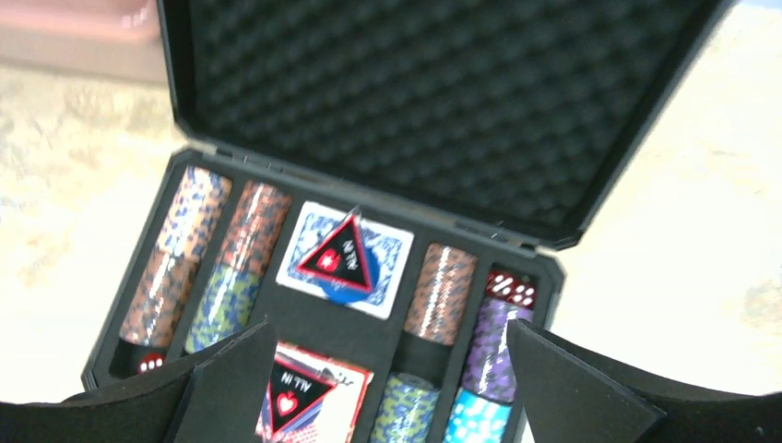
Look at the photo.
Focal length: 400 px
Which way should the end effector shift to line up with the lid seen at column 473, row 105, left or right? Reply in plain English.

With the gripper as reference, the lid seen at column 473, row 105 sits to the right.

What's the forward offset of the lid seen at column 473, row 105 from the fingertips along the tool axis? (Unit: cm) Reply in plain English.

Looking down the gripper's axis, the fingertips are behind the lid seen at column 473, row 105 by 18.0 centimetres.

